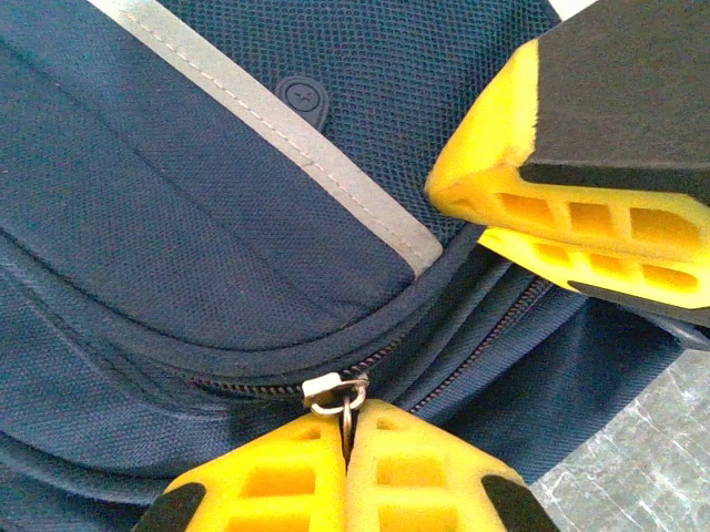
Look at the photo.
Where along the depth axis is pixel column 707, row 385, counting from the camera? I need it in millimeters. 177
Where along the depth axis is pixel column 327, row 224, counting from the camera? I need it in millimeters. 99
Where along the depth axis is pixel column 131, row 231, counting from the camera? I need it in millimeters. 95
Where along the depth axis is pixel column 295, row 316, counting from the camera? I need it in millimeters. 95
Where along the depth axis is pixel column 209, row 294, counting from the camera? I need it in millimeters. 94
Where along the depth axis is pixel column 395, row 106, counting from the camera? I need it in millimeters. 103
